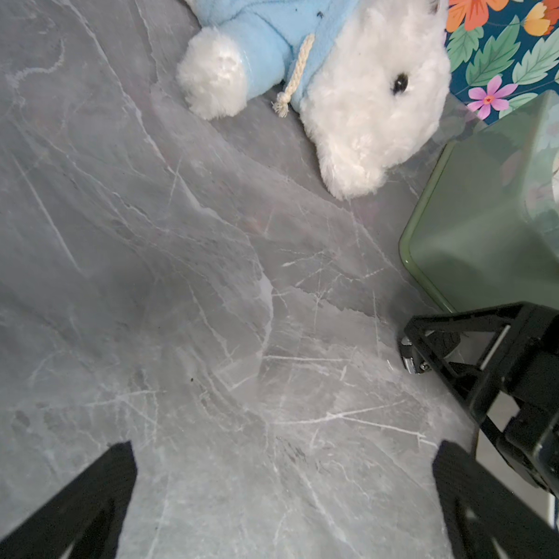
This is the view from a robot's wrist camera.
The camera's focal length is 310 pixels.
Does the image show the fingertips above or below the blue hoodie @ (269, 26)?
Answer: below
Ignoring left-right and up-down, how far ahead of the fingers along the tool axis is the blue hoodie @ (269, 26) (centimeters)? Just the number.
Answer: 18.0
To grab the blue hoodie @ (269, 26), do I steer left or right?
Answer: left
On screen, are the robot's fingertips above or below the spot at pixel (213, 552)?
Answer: above
